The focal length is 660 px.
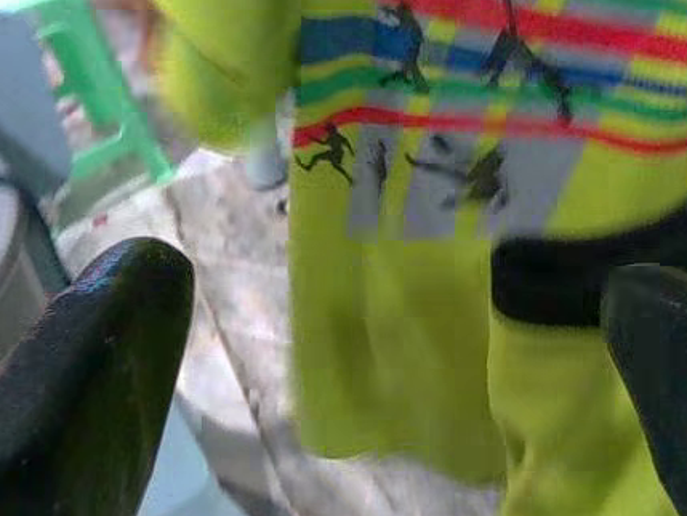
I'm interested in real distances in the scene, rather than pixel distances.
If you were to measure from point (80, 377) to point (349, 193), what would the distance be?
235 mm

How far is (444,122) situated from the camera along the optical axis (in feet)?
0.81

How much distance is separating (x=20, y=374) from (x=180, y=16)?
19.4 centimetres

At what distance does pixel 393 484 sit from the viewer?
90.1 cm

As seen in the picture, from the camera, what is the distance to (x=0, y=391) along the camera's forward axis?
0.201 feet

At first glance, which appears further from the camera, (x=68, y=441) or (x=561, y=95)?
(x=561, y=95)

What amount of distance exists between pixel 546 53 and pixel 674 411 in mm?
157

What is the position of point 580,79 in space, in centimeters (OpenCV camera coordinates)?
(7.8, -5.9, 20.8)

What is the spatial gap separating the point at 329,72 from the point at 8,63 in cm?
44.2

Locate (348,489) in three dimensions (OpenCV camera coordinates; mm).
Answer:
(7, 323, 901)

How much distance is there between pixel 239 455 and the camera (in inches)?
37.48

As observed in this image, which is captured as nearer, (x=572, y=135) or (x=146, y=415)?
(x=146, y=415)

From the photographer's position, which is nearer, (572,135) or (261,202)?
(572,135)

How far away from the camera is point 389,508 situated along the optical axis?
2.884 feet

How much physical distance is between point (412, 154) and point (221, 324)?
90.3 centimetres

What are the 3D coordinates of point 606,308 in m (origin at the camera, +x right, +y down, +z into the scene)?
(0.042, 0.008, 0.101)

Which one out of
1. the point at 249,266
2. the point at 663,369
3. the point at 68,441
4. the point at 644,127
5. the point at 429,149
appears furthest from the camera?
the point at 249,266

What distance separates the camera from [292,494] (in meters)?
0.91

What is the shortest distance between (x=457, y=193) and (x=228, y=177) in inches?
46.13

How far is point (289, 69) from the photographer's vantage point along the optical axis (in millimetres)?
256

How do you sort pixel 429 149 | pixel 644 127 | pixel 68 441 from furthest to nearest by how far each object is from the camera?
pixel 429 149
pixel 644 127
pixel 68 441

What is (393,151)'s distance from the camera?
26.8 cm

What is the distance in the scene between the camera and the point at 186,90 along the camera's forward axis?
0.25 m
